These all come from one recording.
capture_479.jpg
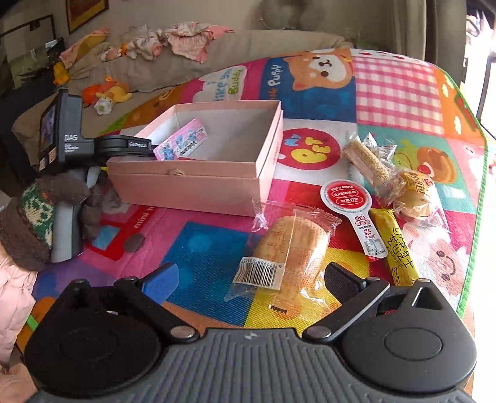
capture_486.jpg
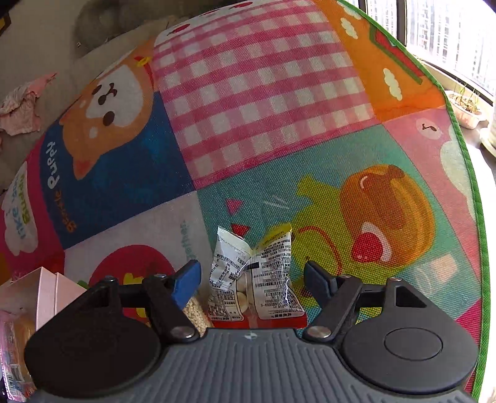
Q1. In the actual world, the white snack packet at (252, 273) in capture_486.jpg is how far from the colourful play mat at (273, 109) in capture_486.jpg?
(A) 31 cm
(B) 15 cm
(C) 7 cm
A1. B

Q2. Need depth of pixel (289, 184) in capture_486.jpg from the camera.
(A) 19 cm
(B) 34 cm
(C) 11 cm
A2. A

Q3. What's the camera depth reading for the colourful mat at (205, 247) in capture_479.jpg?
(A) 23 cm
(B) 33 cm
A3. A

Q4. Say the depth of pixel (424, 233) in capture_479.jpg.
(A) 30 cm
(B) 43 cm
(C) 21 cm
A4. C

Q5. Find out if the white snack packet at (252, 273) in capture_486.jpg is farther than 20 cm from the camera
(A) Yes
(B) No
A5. B

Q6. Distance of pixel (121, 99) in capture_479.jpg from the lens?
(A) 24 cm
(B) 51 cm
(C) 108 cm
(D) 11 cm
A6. C

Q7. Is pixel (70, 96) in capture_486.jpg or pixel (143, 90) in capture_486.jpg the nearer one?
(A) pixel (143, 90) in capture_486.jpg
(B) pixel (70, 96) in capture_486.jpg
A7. A

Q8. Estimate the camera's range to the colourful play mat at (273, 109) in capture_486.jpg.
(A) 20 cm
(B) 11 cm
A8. A

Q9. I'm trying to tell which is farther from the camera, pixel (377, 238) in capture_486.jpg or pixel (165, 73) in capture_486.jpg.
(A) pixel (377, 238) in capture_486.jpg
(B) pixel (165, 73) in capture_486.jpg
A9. B

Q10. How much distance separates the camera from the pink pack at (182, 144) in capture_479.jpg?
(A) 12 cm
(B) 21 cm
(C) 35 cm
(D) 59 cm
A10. C

